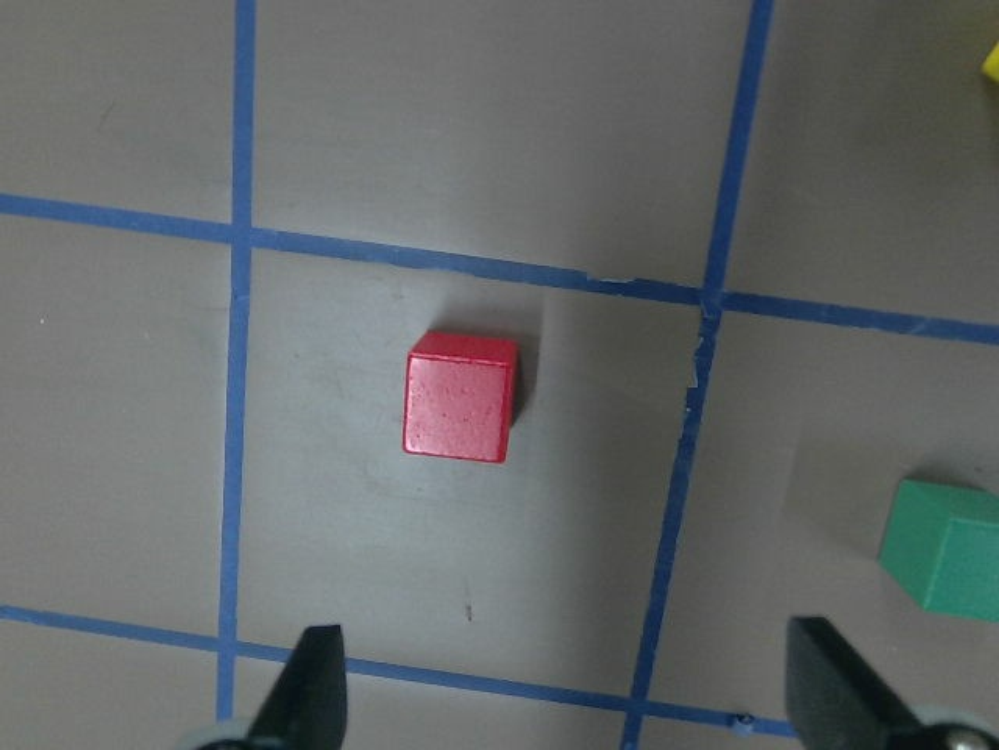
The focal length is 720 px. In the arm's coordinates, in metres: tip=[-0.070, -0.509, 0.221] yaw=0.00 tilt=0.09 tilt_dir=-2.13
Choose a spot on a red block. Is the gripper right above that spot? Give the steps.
Red block: at (459, 375)
Going straight down, the gripper lands at: (551, 405)
Error right in the picture ≈ -0.041 m
Error up in the picture ≈ 0.027 m
Picture right, in the arm's axes = (cos(yaw), sin(yaw)) = (cos(0.00), sin(0.00)) = (1.000, 0.000)
Picture up, in the arm's axes = (-sin(yaw), cos(yaw)) = (0.000, 1.000)
Move = error right × picture right + error up × picture up = -0.041 × (1.000, 0.000) + 0.027 × (0.000, 1.000) = (-0.041, 0.027) m
Goal = tip + move = (-0.070, -0.509) + (-0.041, 0.027) = (-0.111, -0.482) m
Distance to move = √((-0.041)² + 0.027²) = 0.049 m
Lined up (within 0.02 m)? 0.049 ≥ 0.02, so no
